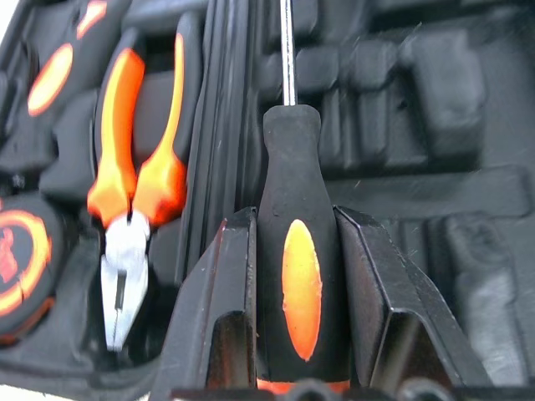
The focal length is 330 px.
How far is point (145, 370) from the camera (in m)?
0.109
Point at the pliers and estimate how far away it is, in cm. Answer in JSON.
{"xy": [132, 205], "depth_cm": 12.9}
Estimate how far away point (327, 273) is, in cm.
7.7
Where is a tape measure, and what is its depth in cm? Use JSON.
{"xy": [34, 244], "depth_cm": 13.2}
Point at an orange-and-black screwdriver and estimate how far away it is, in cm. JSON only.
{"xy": [302, 327], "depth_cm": 7.2}
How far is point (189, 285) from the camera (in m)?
0.064
